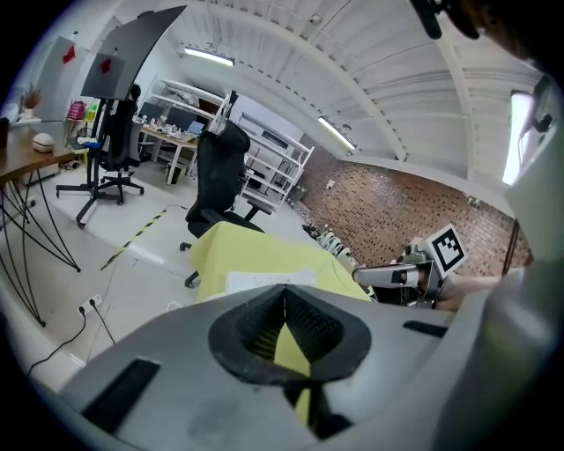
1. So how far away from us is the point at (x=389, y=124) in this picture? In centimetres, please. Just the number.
171.6
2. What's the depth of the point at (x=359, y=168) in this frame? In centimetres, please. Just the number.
321.8
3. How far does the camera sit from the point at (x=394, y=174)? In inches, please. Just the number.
90.4
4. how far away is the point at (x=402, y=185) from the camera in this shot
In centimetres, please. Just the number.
209.4
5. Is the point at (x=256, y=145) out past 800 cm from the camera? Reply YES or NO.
NO
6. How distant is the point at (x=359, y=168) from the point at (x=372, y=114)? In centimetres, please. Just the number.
174.3
